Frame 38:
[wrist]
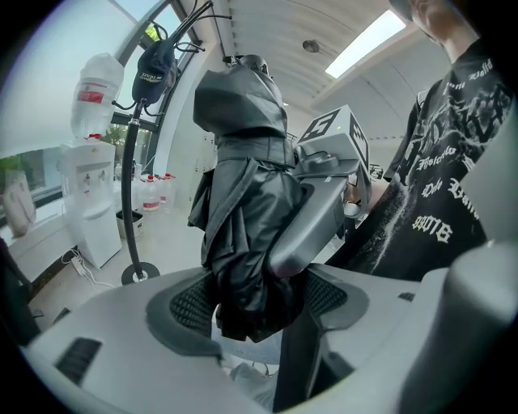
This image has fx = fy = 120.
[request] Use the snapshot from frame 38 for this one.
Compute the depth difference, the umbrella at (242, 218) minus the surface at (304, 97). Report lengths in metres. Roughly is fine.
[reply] -2.11m
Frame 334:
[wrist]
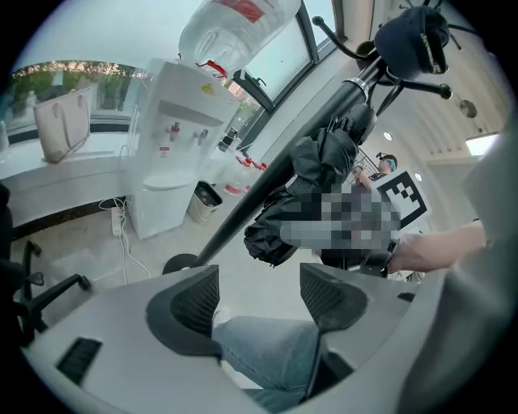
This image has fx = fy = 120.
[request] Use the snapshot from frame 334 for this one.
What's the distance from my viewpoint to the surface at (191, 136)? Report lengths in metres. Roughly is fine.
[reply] 0.37m
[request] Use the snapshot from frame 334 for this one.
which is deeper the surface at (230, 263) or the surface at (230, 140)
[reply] The surface at (230, 140)
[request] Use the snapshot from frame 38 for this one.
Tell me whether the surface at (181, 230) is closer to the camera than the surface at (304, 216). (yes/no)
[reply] No
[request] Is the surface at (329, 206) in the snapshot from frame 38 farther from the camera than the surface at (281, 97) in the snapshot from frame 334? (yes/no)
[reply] No
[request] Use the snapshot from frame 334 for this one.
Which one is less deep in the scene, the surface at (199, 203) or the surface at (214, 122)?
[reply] The surface at (214, 122)
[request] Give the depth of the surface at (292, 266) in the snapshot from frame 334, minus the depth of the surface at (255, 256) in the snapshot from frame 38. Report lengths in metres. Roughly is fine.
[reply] 0.99m
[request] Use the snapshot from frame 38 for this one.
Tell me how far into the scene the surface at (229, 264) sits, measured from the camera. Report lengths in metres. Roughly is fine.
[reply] 0.09m
